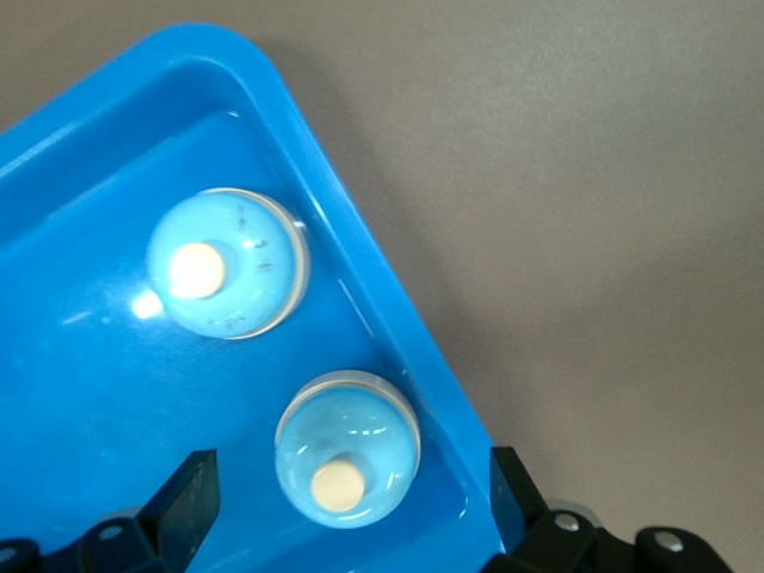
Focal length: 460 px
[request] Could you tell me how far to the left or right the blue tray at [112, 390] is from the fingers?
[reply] 0.116 m to the left.
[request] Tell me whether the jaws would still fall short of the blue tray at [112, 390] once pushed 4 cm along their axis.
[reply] Yes.
